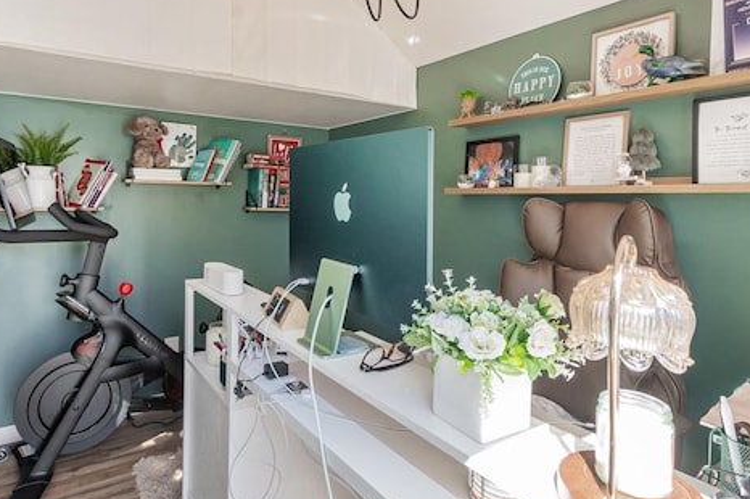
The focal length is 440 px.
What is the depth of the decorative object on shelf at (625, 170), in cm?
174.9
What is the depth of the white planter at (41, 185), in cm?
226.0
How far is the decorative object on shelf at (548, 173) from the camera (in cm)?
203.3
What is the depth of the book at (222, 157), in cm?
294.7
